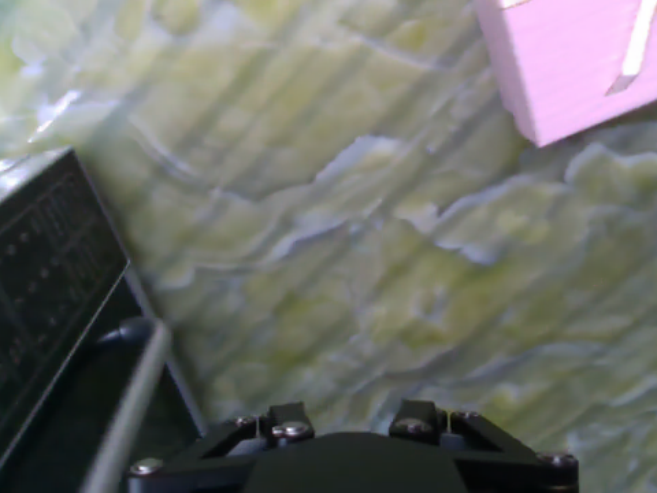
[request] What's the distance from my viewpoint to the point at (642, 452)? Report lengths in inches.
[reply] about 19 inches
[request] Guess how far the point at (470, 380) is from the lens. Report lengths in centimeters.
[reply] about 46 centimeters
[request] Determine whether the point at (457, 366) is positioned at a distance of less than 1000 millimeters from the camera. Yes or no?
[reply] yes
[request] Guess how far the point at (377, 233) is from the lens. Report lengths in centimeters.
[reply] about 41 centimeters
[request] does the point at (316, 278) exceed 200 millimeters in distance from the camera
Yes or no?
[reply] yes
